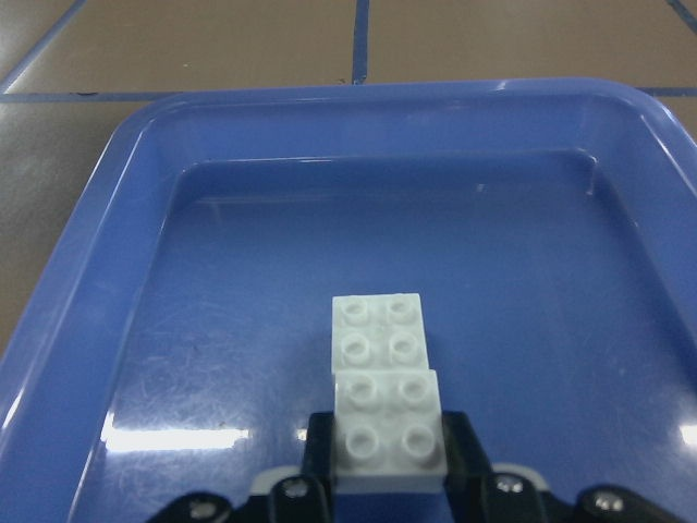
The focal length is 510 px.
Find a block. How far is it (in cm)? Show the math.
Pixel: (378, 335)
Edges: (332, 335), (423, 330)
Span in pixels = sqrt((423 - 332)**2 + (335 - 330)**2) = 91 px
Physical span ~ 3.2 cm
Depth = focal length * physical span / span in pixels = 510 * 3.2 / 91 = 17.9 cm
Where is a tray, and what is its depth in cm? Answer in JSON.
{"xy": [530, 204], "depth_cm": 24.3}
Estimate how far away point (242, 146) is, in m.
0.269
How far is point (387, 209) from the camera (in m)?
0.245
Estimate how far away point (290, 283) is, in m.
0.217
